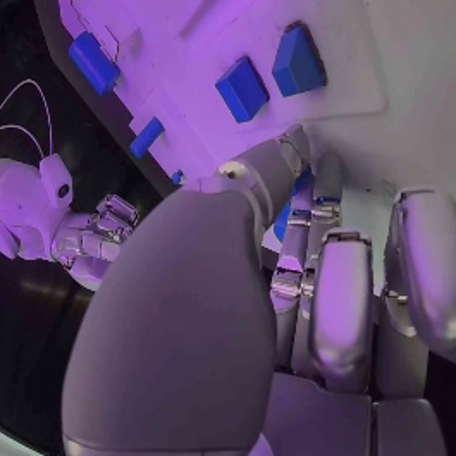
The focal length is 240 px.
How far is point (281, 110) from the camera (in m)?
0.12
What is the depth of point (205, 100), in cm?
17.2
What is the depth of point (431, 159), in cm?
8.6
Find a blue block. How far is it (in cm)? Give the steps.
Location: (243, 92)
Edge pixels: (230, 69), (255, 110)
Apparent size = sqrt((255 - 230)**2 + (110 - 69)**2) = 48 px
Actual size ~ 2.1 cm
Depth = focal length * actual size / apparent size = 240 * 2.1 / 48 = 10.5 cm
